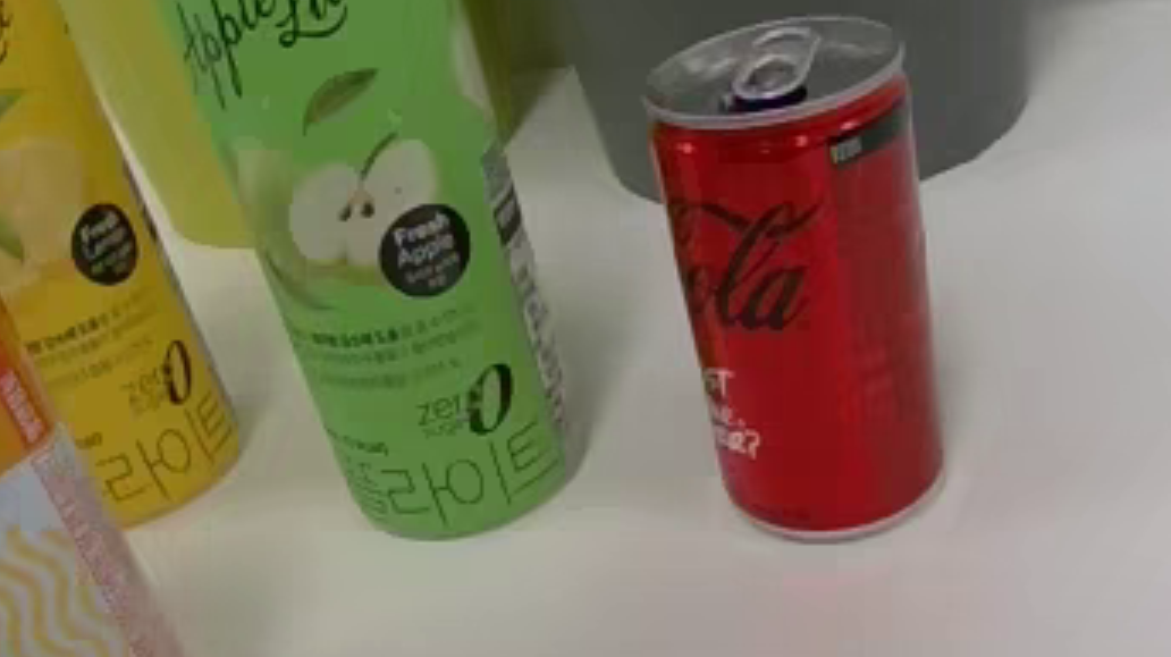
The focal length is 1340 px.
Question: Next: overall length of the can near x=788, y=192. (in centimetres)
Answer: About 11.2 centimetres.

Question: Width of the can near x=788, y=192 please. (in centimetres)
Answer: About 5.0 centimetres.

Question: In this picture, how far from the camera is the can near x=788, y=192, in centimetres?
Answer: About 25.3 centimetres.

